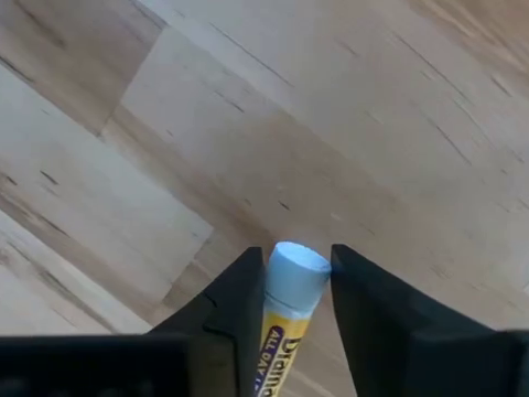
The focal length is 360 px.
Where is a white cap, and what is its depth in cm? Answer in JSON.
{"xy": [298, 269], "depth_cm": 9.9}
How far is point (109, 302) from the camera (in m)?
0.129
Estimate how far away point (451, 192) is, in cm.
11.0
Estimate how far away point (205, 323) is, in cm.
6.1
